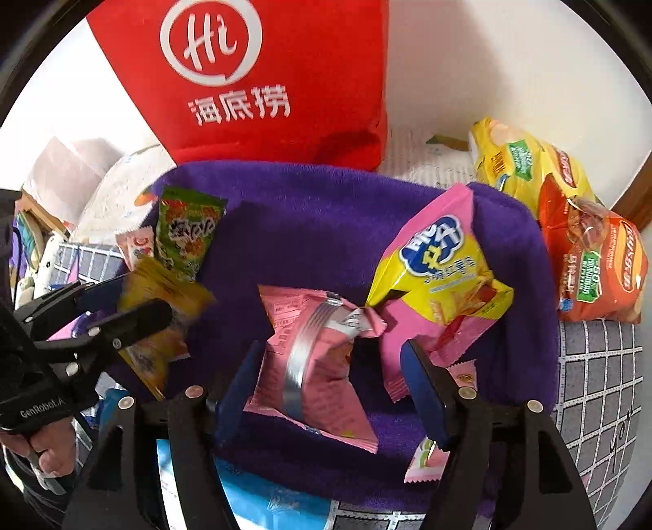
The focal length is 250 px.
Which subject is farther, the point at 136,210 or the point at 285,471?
the point at 136,210

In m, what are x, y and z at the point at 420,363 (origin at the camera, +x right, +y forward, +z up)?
(0.035, 0.090, -0.033)

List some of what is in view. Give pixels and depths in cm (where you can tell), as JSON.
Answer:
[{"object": "crinkly green foil packet", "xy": [188, 237], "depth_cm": 17.0}, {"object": "grid-patterned sheet", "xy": [599, 367]}, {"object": "fuzzy purple cloth", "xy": [326, 212], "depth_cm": 19.4}, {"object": "pink foil packet", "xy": [314, 367]}]

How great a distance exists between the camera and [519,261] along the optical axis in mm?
142

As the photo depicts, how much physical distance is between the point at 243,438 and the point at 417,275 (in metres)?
0.145

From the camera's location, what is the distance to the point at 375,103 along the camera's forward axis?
14.0cm

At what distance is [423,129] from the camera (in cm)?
25.3

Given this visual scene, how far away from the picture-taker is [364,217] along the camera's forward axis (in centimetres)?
18.7

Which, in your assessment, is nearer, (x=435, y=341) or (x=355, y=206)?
(x=435, y=341)

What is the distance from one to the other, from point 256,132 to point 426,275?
0.171m

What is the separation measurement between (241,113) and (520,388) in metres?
0.274

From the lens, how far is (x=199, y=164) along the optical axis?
20.3 centimetres

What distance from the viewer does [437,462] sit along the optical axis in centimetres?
10.2

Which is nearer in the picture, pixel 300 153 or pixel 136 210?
pixel 300 153

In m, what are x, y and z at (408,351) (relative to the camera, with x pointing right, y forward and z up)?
(0.034, 0.103, -0.032)

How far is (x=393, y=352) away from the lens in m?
0.133

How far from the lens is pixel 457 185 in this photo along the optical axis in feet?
0.471
